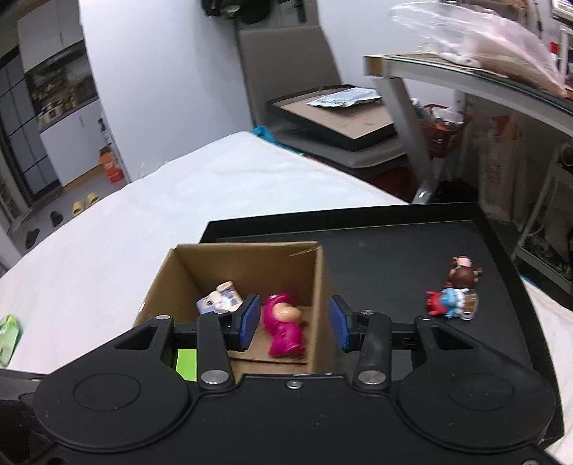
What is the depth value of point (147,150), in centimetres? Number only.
136.5
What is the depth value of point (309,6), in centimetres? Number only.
81.4
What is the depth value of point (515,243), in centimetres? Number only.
54.7
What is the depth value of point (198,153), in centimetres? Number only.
68.3
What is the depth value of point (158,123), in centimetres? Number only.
133.4
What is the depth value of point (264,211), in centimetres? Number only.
43.9
